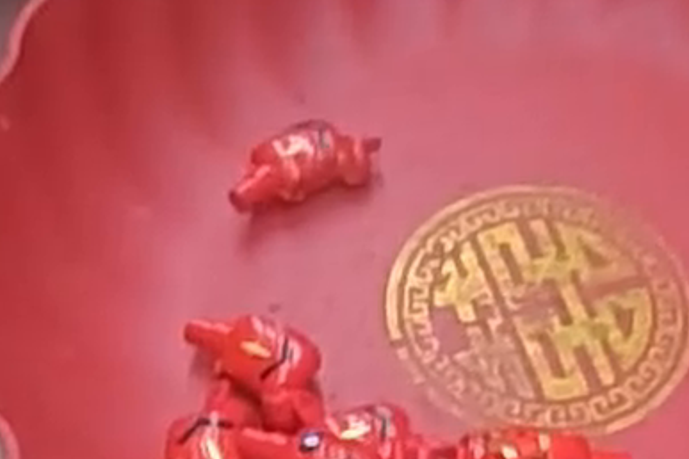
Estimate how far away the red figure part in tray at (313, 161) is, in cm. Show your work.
Edge pixels: (232, 186), (379, 147)
Physical size ≈ 3.7 cm
Size in the image = √((379 − 232)² + (186 − 147)²) = 152 px
Focal length ≈ 1440 px
Distance from the camera = focal length × physical size / size in the image = 1440 × 3.7 / 152 = 35.1 cm
